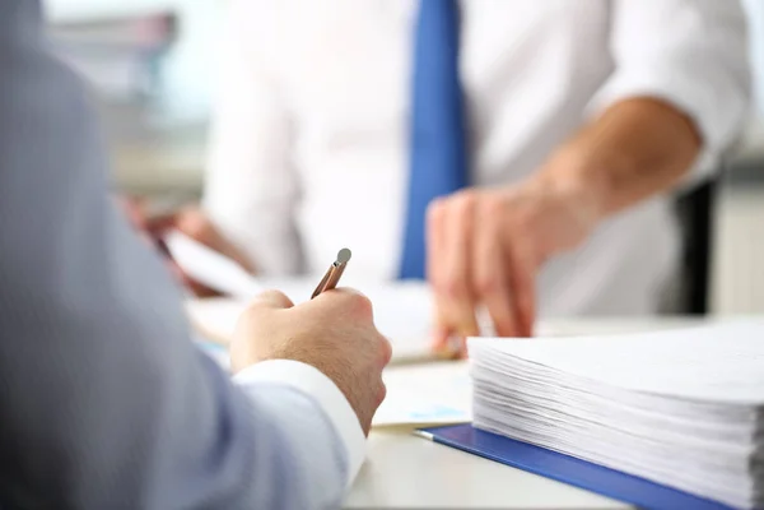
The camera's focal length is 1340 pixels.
How far away from the viewer does the silver pen sit, in cm? Return JSON. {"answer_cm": 81.8}
How far away from the viewer does the white shirt cuff near column 320, row 395 sit, in cm? Return JSON. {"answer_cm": 73.0}
How far away from the viewer does point column 92, row 198 sit, in cm? Return JSON. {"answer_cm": 63.8}
How far away from the viewer does point column 285, row 358 sit, in cm? Return JSON. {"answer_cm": 76.1}
How far away from the viewer does point column 599, row 434 sit, in cm? Return JSON. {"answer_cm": 75.5}
How far away from the viewer does point column 172, row 421 sit, in cm? Return JSON. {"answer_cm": 64.4}
